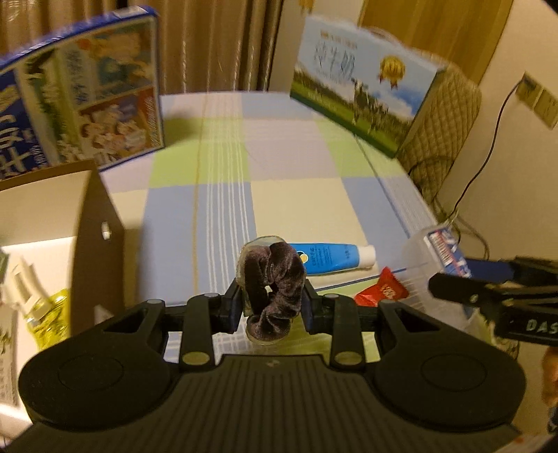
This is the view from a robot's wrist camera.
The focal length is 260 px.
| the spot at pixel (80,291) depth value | 14.0 cm |
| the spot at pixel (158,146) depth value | 37.7 cm |
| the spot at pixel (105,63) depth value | 22.3 cm |
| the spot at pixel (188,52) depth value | 110.7 cm |
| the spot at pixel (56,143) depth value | 25.1 cm |
